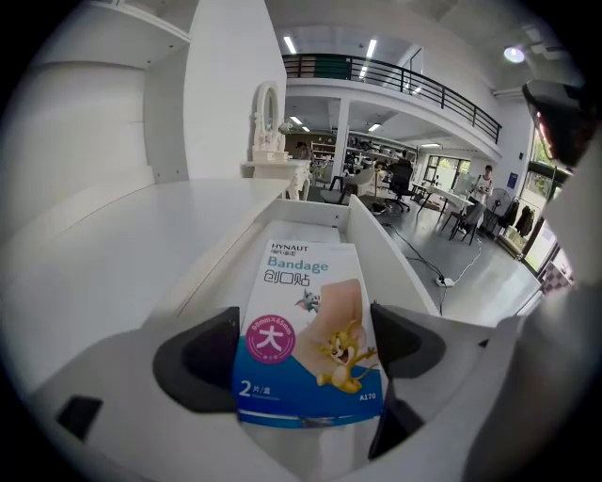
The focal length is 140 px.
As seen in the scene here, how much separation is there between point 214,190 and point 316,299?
0.319 m

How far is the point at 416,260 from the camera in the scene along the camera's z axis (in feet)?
4.585

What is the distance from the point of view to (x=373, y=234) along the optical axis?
0.705ft

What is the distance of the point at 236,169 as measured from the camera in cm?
97.6

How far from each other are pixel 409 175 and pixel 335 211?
12.521 feet

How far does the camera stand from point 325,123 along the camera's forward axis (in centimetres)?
430.9

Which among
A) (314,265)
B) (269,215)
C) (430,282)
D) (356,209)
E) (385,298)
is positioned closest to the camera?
(314,265)

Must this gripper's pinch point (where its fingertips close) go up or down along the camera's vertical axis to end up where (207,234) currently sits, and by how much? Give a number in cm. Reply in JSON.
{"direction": "up", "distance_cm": 5.9}

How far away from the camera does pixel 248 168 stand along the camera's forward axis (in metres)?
1.147

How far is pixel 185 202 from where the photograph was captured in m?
0.212

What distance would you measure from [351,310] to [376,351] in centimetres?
3.4

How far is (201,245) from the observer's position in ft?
0.382

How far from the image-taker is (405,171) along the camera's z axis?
2.836 m

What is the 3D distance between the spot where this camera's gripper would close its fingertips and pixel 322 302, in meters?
0.018

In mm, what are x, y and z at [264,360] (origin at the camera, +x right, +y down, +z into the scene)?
(-23, 71, 68)

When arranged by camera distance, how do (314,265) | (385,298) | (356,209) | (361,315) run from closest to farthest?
(361,315) < (314,265) < (385,298) < (356,209)

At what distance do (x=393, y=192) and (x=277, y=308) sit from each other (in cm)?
393.9

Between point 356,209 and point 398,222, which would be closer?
point 356,209

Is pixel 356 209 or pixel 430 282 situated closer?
pixel 356 209

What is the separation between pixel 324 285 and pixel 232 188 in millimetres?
304

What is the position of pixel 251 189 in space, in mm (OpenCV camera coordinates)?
(-113, -110, 287)

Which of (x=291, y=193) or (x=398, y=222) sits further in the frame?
(x=398, y=222)

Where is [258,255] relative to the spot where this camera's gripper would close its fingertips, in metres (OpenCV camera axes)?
(-0.100, -0.022, 0.167)

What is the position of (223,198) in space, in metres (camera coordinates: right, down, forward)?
(-0.148, -0.077, 0.234)

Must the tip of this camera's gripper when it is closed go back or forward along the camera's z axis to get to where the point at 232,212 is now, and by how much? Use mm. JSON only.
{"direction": "forward", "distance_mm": 72}

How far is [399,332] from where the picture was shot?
0.061 metres

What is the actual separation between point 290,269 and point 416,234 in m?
2.588
